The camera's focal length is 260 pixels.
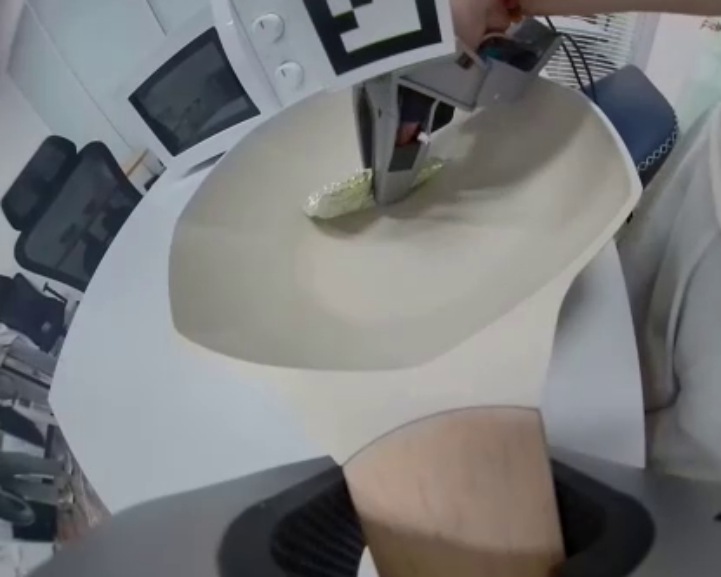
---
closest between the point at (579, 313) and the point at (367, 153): point at (579, 313)
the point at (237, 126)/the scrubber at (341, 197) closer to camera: scrubber at (341, 197)
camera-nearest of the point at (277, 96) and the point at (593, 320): point at (593, 320)
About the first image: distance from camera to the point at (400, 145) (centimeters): 17.0
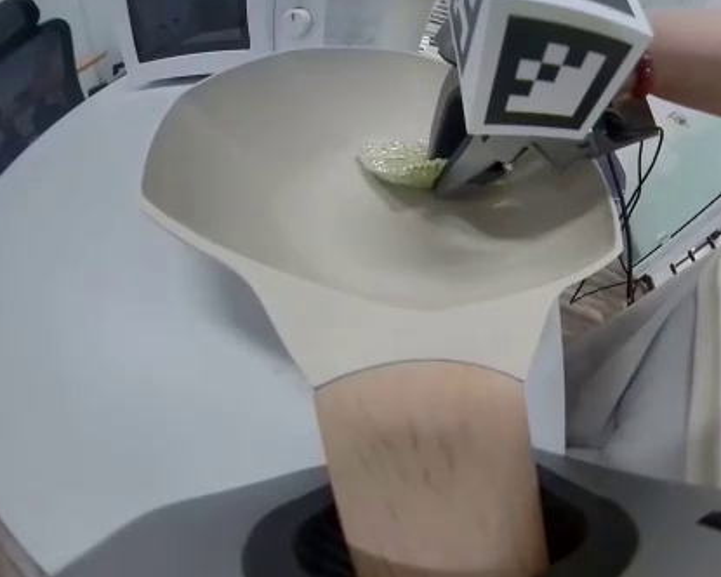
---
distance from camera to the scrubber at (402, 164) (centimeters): 22.3
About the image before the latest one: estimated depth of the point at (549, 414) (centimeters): 11.0
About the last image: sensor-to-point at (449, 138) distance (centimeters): 19.5
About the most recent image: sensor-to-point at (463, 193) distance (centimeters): 21.4
